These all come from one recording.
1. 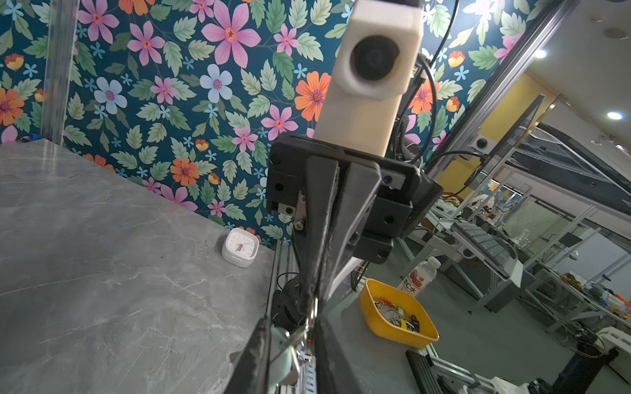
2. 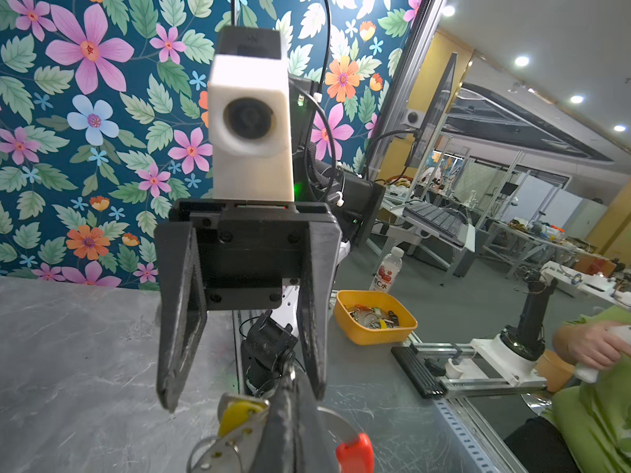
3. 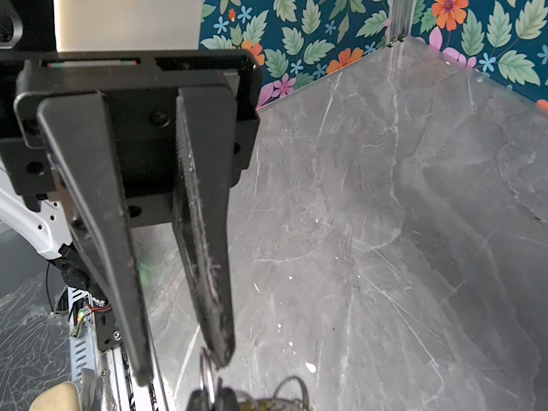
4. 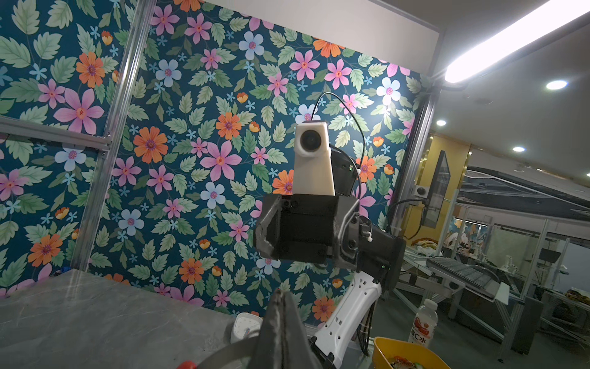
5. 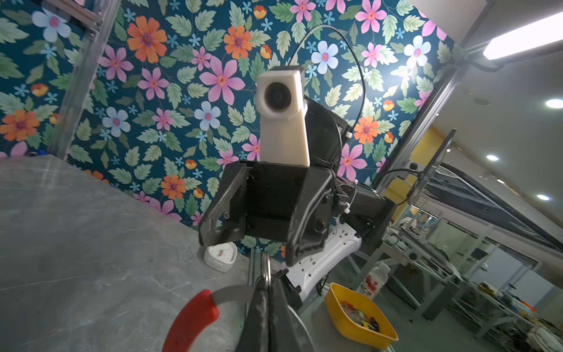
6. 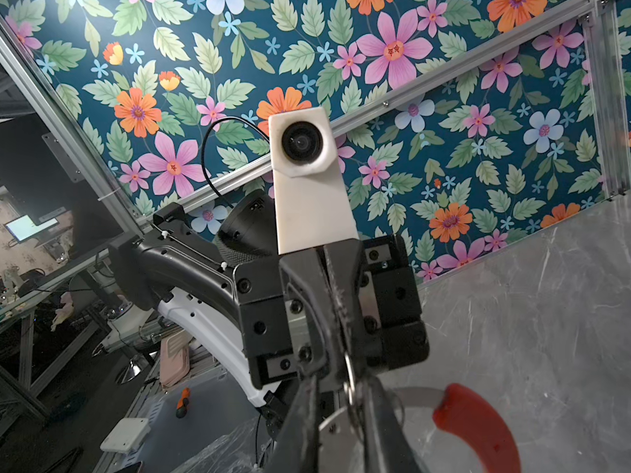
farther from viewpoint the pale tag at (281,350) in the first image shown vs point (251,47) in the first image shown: point (251,47) in the first image shown
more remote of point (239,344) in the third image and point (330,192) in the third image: point (330,192) in the third image
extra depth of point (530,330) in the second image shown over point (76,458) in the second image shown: 49.3 centimeters
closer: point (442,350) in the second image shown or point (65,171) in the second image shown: point (65,171) in the second image shown
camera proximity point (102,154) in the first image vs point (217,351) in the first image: point (217,351) in the first image
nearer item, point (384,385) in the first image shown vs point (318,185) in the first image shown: point (318,185) in the first image shown
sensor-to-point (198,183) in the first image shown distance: 71.6 centimeters
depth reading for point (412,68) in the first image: 12.2 centimeters
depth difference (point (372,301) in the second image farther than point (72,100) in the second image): 40.2 centimeters
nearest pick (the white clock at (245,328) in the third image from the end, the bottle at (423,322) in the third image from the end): the white clock
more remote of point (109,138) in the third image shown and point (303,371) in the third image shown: point (303,371) in the third image shown
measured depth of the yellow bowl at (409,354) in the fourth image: 69.9 centimeters
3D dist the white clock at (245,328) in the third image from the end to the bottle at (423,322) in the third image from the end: 66.0 centimeters
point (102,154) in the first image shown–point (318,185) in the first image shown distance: 83.4 centimeters
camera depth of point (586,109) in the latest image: 62.0 centimeters
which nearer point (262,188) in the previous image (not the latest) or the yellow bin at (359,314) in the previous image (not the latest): point (262,188) in the previous image (not the latest)
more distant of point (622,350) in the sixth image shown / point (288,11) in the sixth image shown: point (288,11) in the sixth image shown
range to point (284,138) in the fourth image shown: 73.9 centimeters
